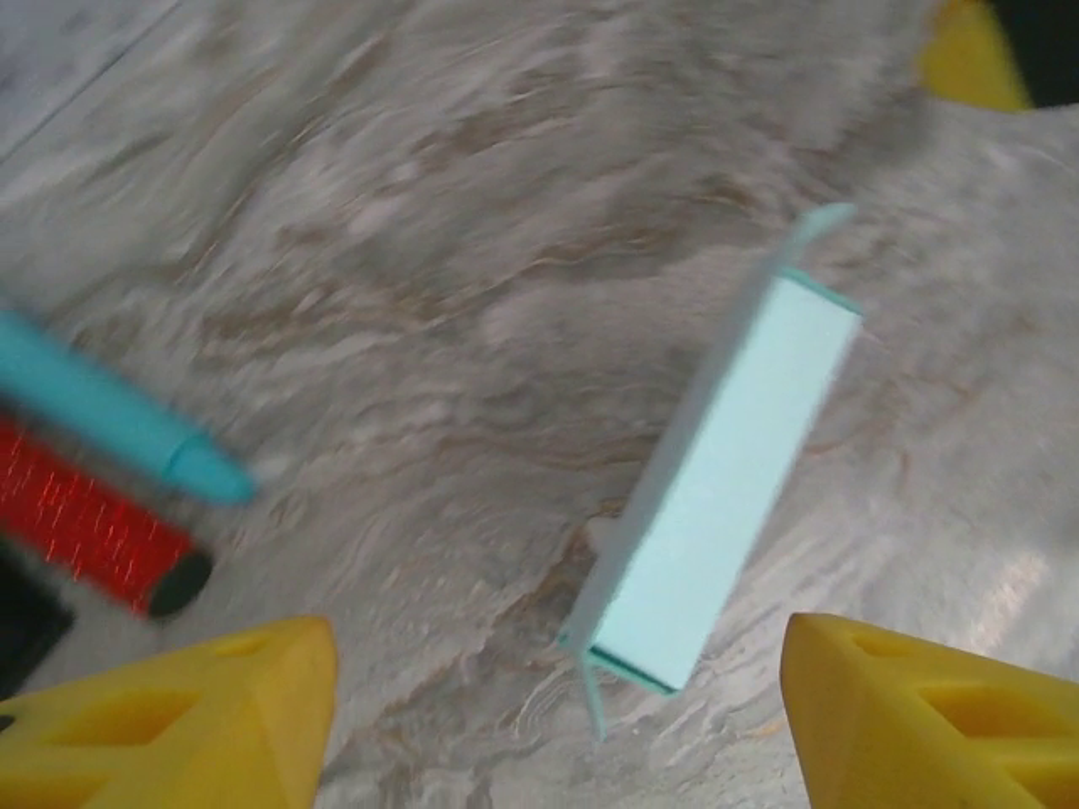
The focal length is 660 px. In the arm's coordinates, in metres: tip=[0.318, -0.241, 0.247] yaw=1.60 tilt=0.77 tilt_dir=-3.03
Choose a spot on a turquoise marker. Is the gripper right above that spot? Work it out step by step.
Turquoise marker: pixel (46, 378)
Where the gripper would land: (587, 636)
Error right in the picture: about -0.269 m
Error up in the picture: about 0.119 m
Picture right, in the arm's axes = (cos(yaw), sin(yaw)) = (cos(1.60), sin(1.60)) = (-0.029, 1.000)
Picture up, in the arm's axes = (-sin(yaw), cos(yaw)) = (-1.000, -0.029)
Move = error right * picture right + error up * picture up = -0.269 * (-0.029, 1.000) + 0.119 * (-1.000, -0.029) = (-0.111, -0.272) m
New position = tip + move = (0.318, -0.241) + (-0.111, -0.272) = (0.207, -0.513) m
Distance to move = sqrt((-0.111)^2 + (-0.272)^2) = 0.294 m
Lined up (within 0.02 m)? 0.294 >= 0.02, so no
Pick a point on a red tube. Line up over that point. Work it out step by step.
Red tube: pixel (64, 514)
Where the gripper would land: (587, 636)
Error right in the picture: about -0.243 m
Error up in the picture: about 0.051 m
Picture right, in the arm's axes = (cos(yaw), sin(yaw)) = (cos(1.60), sin(1.60)) = (-0.029, 1.000)
Picture up, in the arm's axes = (-sin(yaw), cos(yaw)) = (-1.000, -0.029)
Move = error right * picture right + error up * picture up = -0.243 * (-0.029, 1.000) + 0.051 * (-1.000, -0.029) = (-0.044, -0.244) m
New position = tip + move = (0.318, -0.241) + (-0.044, -0.244) = (0.274, -0.485) m
Distance to move = sqrt((-0.044)^2 + (-0.244)^2) = 0.248 m
Lined up already (within 0.02 m)? 0.248 >= 0.02, so no
